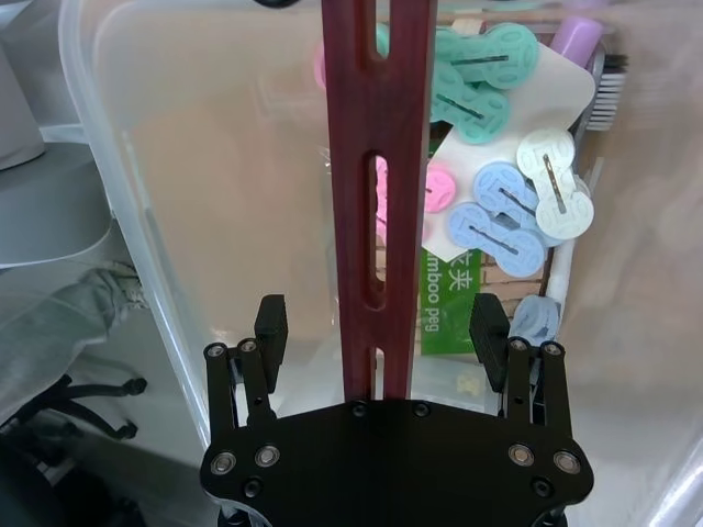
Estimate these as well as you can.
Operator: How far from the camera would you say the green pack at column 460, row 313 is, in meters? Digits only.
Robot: 0.267
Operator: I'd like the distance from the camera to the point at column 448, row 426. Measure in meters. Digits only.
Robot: 0.117
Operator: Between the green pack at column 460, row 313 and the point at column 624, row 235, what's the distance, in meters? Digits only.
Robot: 0.102
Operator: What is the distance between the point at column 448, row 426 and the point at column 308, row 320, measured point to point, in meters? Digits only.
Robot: 0.257
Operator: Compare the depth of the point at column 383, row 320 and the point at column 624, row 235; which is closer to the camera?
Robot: point at column 383, row 320
